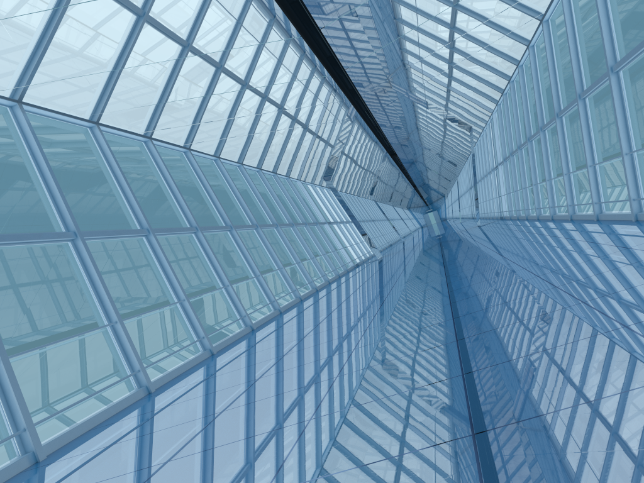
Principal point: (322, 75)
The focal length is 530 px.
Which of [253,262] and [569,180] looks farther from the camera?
[253,262]

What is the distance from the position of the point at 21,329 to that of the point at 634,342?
155 ft

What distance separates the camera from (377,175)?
2735cm

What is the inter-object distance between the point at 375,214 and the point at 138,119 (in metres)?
35.5

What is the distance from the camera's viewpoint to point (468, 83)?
15189mm

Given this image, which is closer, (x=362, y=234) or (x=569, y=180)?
(x=569, y=180)

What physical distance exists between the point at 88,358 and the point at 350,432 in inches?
1610

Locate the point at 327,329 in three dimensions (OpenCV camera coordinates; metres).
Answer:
(0.07, 3.43, 7.20)

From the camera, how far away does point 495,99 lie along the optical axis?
20.7 metres

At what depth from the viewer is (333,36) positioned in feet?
23.8

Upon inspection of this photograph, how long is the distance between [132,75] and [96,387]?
37.1 meters

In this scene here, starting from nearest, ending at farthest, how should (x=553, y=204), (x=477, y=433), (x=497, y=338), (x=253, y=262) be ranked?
(x=477, y=433)
(x=497, y=338)
(x=253, y=262)
(x=553, y=204)

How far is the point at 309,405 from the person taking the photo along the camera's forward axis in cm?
373

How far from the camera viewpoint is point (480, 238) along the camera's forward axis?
15.4m

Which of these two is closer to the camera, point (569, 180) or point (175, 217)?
point (569, 180)

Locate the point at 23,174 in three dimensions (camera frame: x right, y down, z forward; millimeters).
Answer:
(-24416, 8096, 43567)

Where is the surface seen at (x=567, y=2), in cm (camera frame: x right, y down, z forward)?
(502, -149, 1088)

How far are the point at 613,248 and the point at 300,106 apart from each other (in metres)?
6.06

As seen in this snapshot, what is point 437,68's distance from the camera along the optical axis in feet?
38.7

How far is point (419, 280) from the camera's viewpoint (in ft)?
31.0

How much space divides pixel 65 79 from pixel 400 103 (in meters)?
7.82

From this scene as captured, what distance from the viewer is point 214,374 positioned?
6514 mm

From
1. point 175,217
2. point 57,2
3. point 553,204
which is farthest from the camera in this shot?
point 175,217
